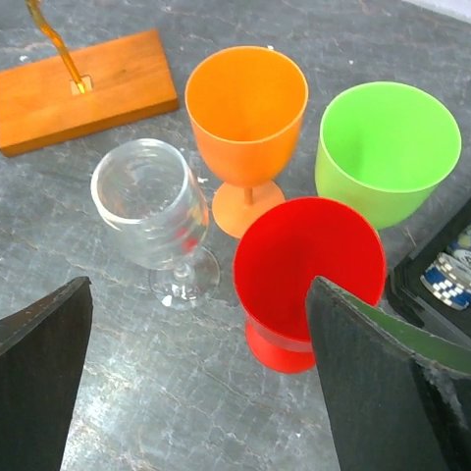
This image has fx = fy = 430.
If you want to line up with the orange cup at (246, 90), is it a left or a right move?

right

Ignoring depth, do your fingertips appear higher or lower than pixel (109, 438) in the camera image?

higher

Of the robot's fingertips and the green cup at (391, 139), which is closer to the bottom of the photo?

the robot's fingertips

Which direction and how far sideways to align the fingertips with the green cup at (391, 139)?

138 millimeters to the right

